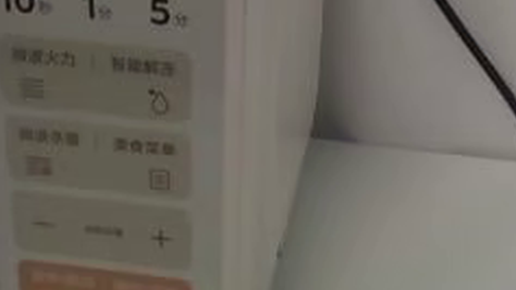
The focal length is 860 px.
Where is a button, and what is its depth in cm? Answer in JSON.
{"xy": [101, 230], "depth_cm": 27.1}
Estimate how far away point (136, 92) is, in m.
0.25
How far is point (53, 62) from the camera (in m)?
0.25
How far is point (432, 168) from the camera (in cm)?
55.3
